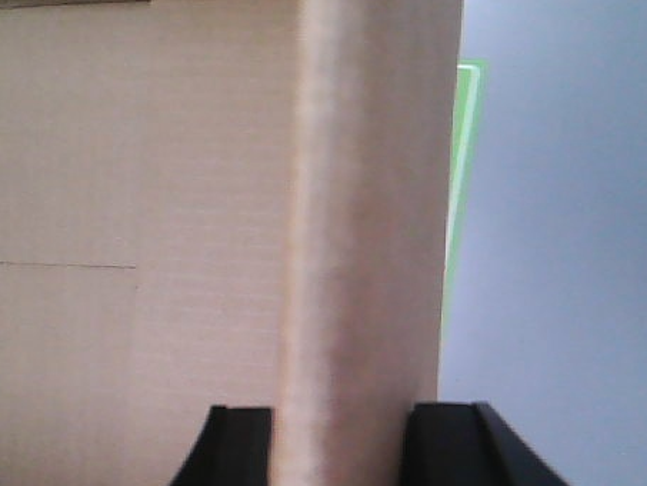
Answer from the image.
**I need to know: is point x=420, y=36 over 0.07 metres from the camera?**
Yes

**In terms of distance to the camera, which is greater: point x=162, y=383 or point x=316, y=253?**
Point x=162, y=383

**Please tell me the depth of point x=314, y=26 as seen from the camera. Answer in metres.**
0.080 metres

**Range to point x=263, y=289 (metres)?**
0.315 metres

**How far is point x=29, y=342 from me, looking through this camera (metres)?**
0.349 metres

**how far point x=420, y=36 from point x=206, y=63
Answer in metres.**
0.228 metres

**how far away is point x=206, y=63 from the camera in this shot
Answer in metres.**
0.332 metres

